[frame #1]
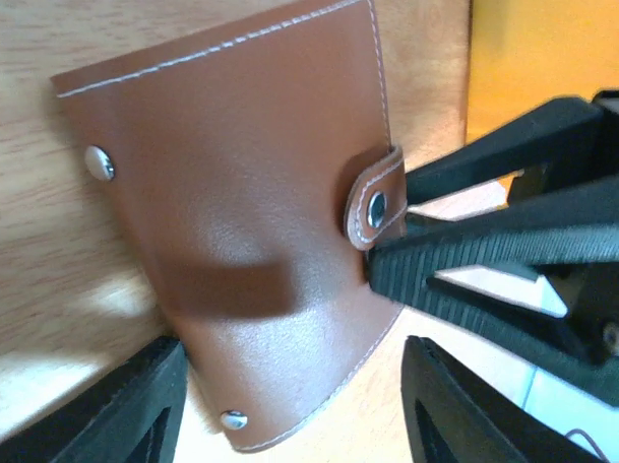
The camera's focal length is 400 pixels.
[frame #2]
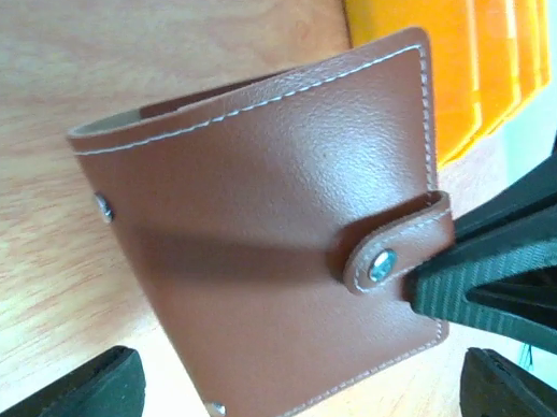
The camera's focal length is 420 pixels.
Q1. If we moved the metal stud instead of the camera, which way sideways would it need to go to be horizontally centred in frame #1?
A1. right

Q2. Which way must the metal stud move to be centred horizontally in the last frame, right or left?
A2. left

